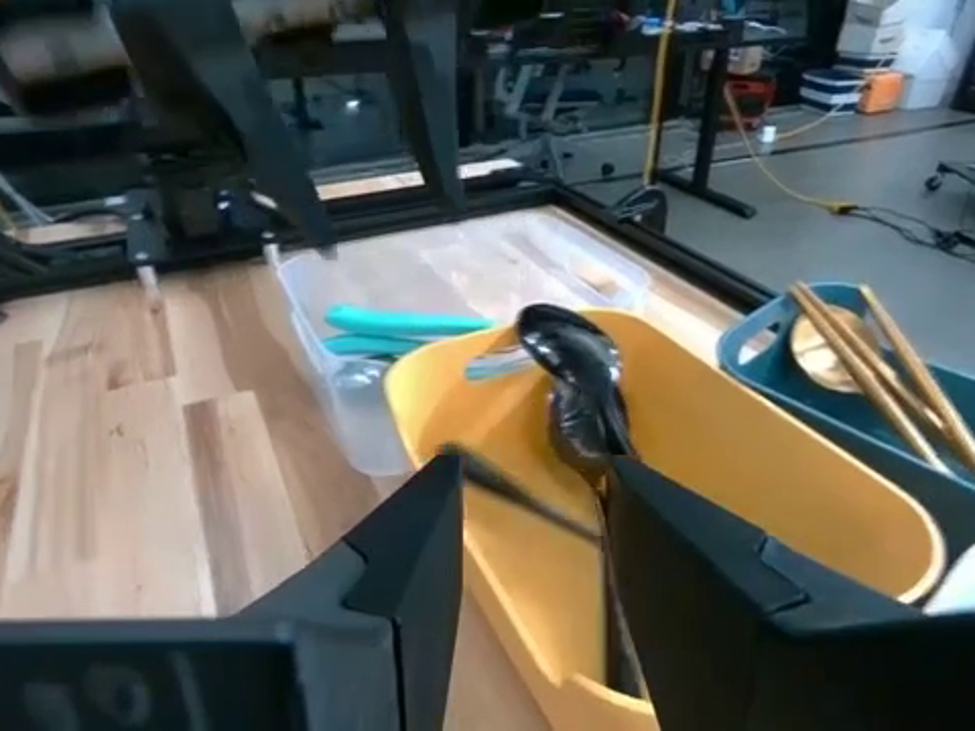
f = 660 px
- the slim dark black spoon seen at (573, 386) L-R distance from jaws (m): right 0.04
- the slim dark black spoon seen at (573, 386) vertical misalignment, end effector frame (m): down 0.07
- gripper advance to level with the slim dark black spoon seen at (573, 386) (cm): 21
